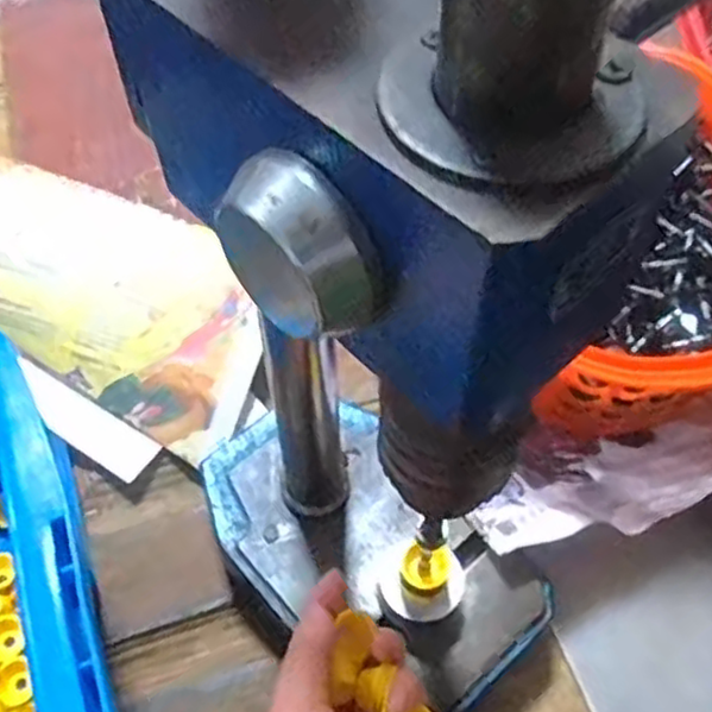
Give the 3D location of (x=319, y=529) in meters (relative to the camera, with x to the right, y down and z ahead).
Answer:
(-0.021, 0.097, 0.458)

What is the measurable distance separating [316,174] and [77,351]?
40.3cm

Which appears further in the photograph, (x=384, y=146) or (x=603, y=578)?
(x=603, y=578)

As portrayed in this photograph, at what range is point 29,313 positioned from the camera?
1.776 feet

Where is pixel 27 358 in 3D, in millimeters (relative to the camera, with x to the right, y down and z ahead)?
(-220, 2, 544)

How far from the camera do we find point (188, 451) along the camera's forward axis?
0.525m

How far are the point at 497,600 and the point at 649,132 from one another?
0.322m

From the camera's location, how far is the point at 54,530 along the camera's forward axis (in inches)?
14.98

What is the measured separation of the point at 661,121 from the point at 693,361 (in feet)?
0.920

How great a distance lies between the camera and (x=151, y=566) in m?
0.494

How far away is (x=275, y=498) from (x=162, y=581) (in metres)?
0.093

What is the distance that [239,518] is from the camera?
0.457 m

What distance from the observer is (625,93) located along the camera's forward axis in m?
0.165

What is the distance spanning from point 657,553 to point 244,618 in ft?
0.813

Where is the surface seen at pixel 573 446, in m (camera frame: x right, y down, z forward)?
(0.138, 0.057, 0.519)

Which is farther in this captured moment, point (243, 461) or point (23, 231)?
point (23, 231)

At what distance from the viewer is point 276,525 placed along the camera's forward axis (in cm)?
45.3

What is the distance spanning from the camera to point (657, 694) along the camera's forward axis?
0.452 meters

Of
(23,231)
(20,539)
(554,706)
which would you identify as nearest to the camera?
(20,539)

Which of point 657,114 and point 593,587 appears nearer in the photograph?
point 657,114

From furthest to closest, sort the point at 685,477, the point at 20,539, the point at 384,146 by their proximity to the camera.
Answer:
the point at 685,477 → the point at 20,539 → the point at 384,146

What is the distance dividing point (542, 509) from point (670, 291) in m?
0.154

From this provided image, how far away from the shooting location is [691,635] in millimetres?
468
